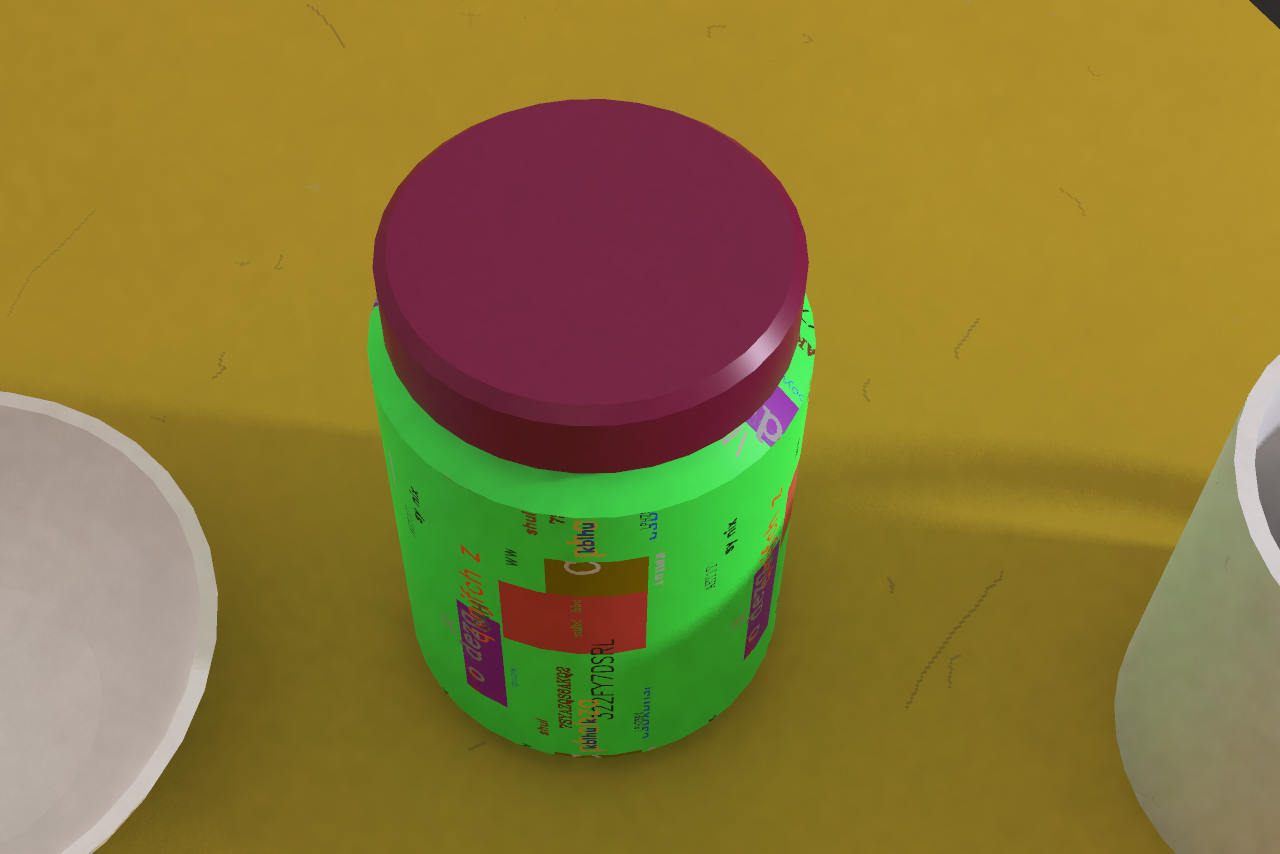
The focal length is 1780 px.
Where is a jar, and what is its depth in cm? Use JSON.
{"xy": [592, 417], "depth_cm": 23.6}
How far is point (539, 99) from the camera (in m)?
0.415
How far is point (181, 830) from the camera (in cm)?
30.7
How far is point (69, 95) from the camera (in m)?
0.414
